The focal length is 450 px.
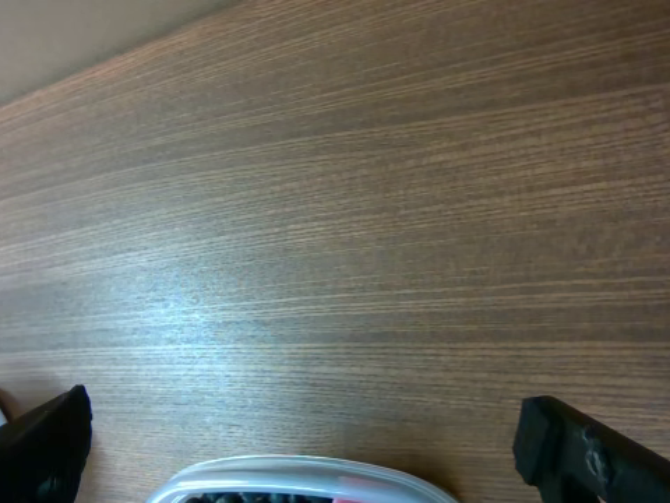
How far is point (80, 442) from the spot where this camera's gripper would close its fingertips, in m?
0.047

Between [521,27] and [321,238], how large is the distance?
0.160 meters

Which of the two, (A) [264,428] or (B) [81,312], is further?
(B) [81,312]

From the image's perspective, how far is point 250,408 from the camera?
0.884 ft

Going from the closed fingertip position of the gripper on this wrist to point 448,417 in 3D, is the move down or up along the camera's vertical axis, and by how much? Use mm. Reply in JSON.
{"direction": "down", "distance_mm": 49}

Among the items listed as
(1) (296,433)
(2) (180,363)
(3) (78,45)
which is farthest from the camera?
(3) (78,45)

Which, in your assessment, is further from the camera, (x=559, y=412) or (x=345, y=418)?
(x=345, y=418)

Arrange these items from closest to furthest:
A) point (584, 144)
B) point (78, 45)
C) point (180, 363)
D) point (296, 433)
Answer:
point (584, 144) < point (296, 433) < point (180, 363) < point (78, 45)

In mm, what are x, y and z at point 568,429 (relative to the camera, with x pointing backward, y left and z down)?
(-83, -42, 32)

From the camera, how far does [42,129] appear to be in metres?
0.382

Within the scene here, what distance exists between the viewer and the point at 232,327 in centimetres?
28.2

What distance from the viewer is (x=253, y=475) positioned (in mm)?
184

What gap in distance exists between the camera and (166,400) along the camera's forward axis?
0.292 metres

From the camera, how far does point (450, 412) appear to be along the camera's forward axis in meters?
0.231

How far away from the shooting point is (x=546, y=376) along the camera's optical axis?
0.717 ft

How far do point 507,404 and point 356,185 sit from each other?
14.1 cm

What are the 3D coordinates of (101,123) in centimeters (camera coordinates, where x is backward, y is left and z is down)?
(-35.6, 19.0, -10.4)

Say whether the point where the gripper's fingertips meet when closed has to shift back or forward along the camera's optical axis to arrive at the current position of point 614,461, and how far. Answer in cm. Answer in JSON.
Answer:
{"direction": "back", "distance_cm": 2.3}

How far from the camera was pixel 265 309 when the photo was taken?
0.276 meters

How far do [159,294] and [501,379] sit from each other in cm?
22.1

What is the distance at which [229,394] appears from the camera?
0.276 metres

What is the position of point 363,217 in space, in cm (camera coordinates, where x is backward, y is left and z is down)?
(-26.4, -1.6, -2.0)

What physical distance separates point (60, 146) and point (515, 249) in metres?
0.362

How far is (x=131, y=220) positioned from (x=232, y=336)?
123 millimetres

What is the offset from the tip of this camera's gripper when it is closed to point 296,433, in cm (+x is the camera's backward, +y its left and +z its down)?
(-16.2, 1.7, 6.9)

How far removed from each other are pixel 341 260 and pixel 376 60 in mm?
125

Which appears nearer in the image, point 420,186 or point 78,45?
point 420,186
